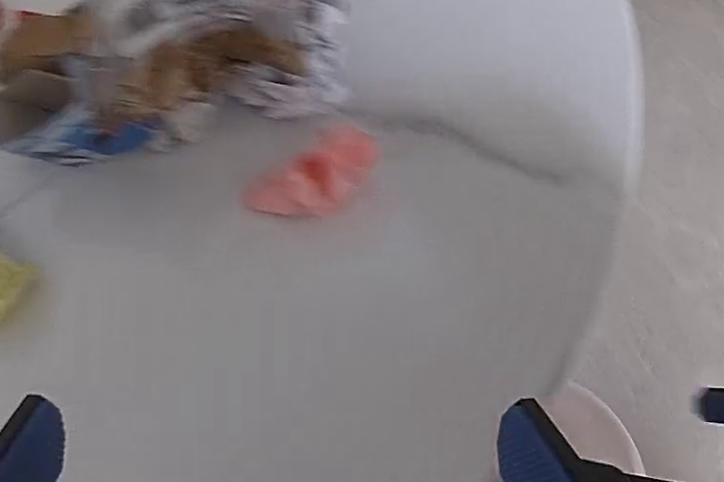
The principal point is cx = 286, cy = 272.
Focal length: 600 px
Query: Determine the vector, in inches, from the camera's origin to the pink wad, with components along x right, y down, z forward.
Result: (0.6, -1.2, 9.8)
